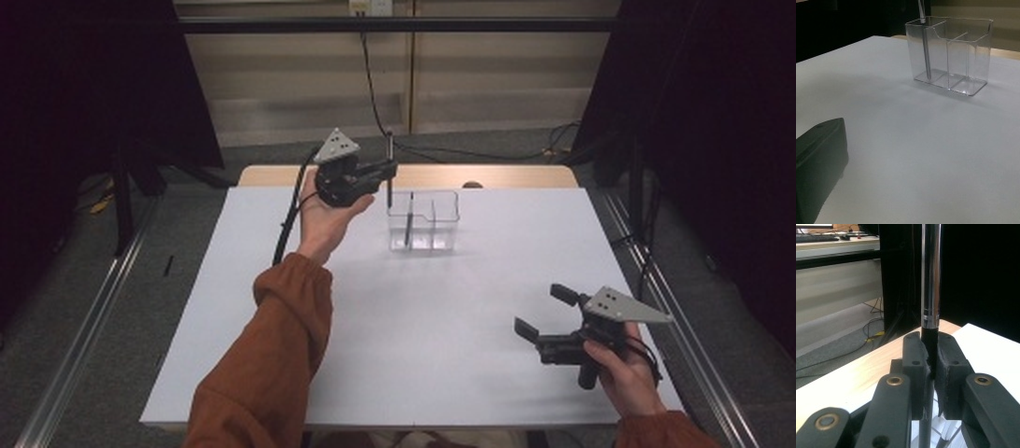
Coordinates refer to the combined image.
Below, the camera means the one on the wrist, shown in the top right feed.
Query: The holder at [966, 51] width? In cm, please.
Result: 13.4 cm
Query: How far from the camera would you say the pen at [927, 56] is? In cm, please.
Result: 32.7 cm
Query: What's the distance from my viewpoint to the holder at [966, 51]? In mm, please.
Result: 277 mm
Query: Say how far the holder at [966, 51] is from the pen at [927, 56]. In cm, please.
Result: 7.2 cm
